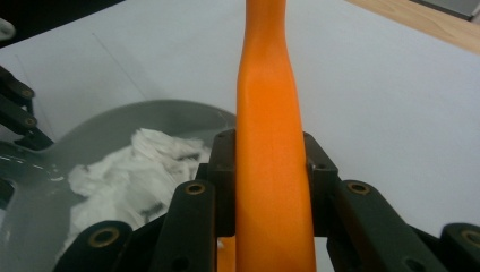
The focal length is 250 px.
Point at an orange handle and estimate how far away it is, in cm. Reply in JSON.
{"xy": [275, 248], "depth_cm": 6.8}
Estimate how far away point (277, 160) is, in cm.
7.9
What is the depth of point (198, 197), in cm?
6.7
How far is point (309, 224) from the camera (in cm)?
7.2
